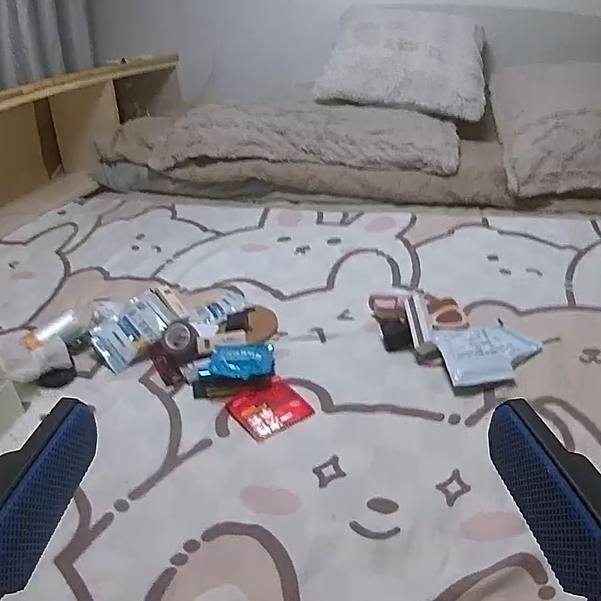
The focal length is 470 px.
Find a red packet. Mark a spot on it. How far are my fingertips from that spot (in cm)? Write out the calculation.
Where the fingertips would meet: pixel (298, 397), depth ≈ 12.9 cm
Red packet: pixel (272, 408), depth ≈ 42.3 cm
Ahead = object depth - fingertip depth = 42.3 - 12.9 = 29.4 cm
Right of the fingertips ≈ -2.2 cm
Down from the fingertips ≈ 9.4 cm
Straight-line distance = √(ahead² + right² + down²) = √(29.4² + (-2.2)² + 9.4²) = 30.9 cm
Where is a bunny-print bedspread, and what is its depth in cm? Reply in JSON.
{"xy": [351, 568], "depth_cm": 26.7}
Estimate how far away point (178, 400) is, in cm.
45.4
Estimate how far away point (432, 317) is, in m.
0.495
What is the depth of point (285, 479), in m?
0.349
